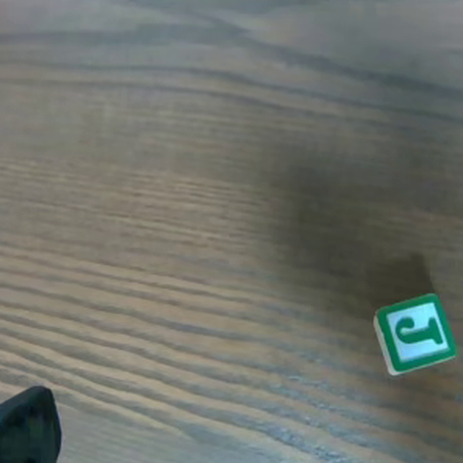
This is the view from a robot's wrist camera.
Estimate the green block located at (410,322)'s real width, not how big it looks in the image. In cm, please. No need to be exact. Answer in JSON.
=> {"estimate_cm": 3}
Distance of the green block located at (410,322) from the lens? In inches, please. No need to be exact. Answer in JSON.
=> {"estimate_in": 9}
